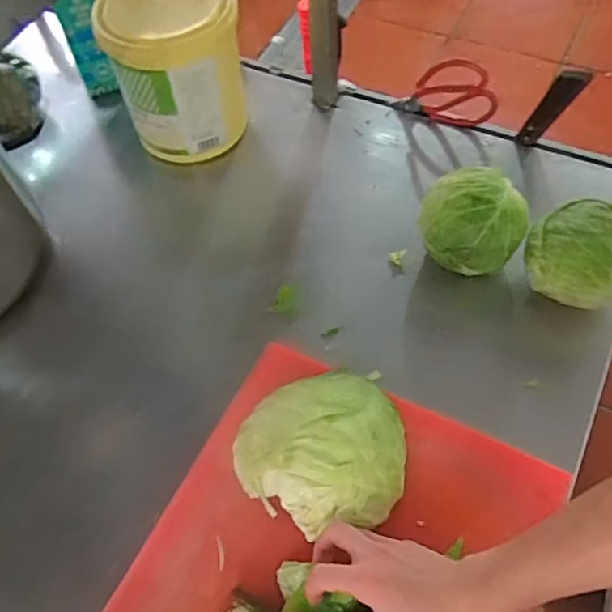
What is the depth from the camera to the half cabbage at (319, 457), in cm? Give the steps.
Opposite edges: (232, 457), (406, 457)
True size parallel to the image plane ≈ 16.6 cm
Apparent size = 406 - 232 = 174 px
Focal length ≈ 610 px
Distance = focal length × true size / apparent size = 610 × 16.6 / 174 = 58.2 cm
